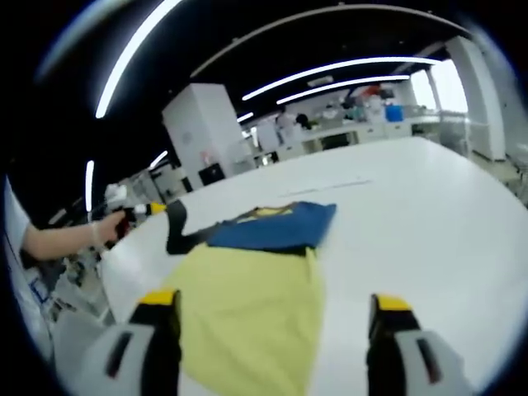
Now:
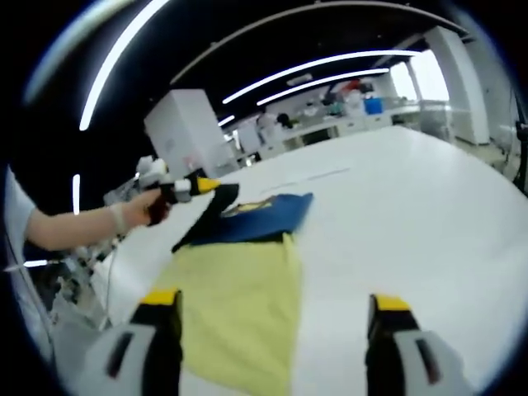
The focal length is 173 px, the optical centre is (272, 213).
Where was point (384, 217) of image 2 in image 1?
[407, 238]
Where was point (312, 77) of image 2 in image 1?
[333, 80]
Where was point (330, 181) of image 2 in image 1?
[353, 191]
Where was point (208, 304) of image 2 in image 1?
[222, 314]
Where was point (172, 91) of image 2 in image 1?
[191, 85]
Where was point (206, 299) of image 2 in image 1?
[220, 308]
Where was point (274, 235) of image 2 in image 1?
[296, 248]
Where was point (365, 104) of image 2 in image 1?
[385, 111]
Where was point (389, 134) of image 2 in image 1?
[410, 146]
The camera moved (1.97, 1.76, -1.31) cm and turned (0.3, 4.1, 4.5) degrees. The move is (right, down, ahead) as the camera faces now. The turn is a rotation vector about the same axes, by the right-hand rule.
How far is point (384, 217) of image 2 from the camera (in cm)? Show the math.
Match in image 1: (407, 238)
Lens distortion: too large to triangulate
Estimated depth ≈ 23.7 cm
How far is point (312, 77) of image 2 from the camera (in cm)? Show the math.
Match in image 1: (333, 80)
Lens distortion: too large to triangulate
Estimated depth ≈ 485.8 cm
